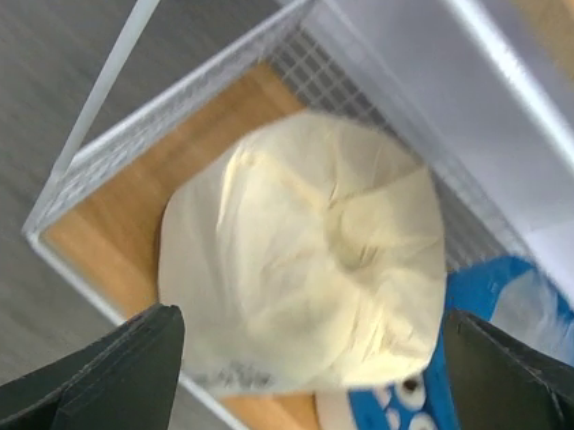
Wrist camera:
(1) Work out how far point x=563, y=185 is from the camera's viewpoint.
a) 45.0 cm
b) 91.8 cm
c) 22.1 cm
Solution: a)
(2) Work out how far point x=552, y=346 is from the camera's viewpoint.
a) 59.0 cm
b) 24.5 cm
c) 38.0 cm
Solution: b)
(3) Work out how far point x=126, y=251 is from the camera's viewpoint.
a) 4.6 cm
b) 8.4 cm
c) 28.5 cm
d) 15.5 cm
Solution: c)
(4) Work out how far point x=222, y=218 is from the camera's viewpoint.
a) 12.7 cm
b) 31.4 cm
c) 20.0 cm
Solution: c)
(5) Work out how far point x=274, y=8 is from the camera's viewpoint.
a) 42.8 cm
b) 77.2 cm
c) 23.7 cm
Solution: a)
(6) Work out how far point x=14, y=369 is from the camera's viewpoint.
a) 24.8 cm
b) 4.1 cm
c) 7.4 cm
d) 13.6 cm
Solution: a)
